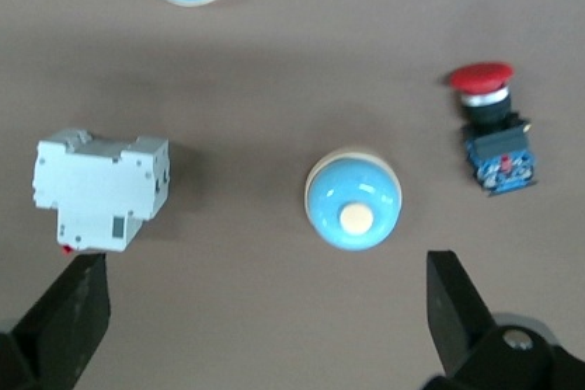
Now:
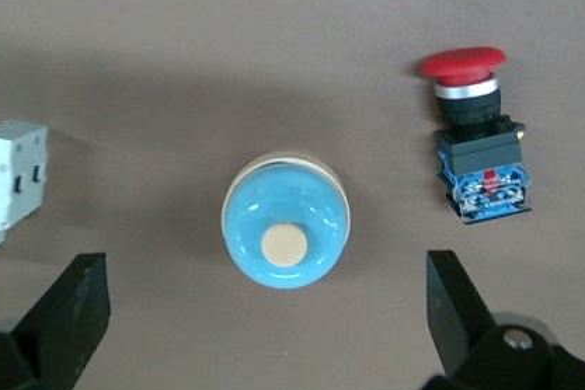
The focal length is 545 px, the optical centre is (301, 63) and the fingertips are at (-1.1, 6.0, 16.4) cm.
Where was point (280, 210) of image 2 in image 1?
[349, 194]
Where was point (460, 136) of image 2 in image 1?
[482, 131]
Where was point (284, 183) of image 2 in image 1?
[351, 173]
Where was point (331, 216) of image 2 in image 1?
[387, 195]
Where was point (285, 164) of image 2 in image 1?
[350, 159]
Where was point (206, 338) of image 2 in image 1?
[299, 289]
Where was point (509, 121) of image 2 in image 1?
[518, 118]
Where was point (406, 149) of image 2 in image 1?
[441, 140]
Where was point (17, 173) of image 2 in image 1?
[156, 177]
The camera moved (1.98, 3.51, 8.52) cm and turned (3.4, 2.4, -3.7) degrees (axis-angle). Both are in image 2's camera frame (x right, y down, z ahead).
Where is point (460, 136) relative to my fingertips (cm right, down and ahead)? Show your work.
Same point in image 1: (482, 131)
Lens distortion: small
Without the rotation = (482, 131) rotated by (-3.4, -2.4, 3.7) degrees = (453, 174)
Disparity in y = 174 - 136 = 38 px
Pixels from centre = 174 - 63 = 111 px
Depth = (focal length * move down - pixels from centre * move ahead) / disparity = (545 * 3.51 - 111 * 8.52) / 38 = (1912.95 - 945.72) / 38 = 967.23 / 38 = 25.5 cm
Right of the camera = (x - centre x) * depth / focal length = (460 - 301) * 25.5 / 545 = 7.4 cm
Down from the camera = (y - centre y) * depth / focal length = (136 - 63) * 25.5 / 545 = 3.4 cm
From the fingertips = (right, down, depth) - fingertips = (7.4, 3.4, 25.5) - (-1.1, 6.0, 16.4) = (8.5, -2.6, 9.1) cm
Would closing now pinch that exact spot? no
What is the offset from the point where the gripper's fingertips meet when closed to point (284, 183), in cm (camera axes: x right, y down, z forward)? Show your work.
Same point in image 1: (351, 173)
Lens distortion: small
Without the rotation = (351, 173) rotated by (-3.4, -2.4, 3.7) degrees = (320, 209)
Disparity in x = 320 - 284 = 36 px
Pixels from centre = 320 - 301 = 19 px
Depth = (focal length * move right - pixels from centre * move ahead) / disparity = (545 * 1.98 - 19 * 8.52) / 36 = (1079.1 - 161.88) / 36 = 917.22 / 36 = 25.5 cm
Right of the camera = (x - centre x) * depth / focal length = (284 - 301) * 25.5 / 545 = -0.8 cm
Down from the camera = (y - centre y) * depth / focal length = (183 - 63) * 25.5 / 545 = 5.6 cm
From the fingertips = (right, down, depth) - fingertips = (-0.8, 5.6, 25.5) - (-1.1, 6.0, 16.4) = (0.3, -0.4, 9.1) cm
Would closing now pinch that exact spot? no
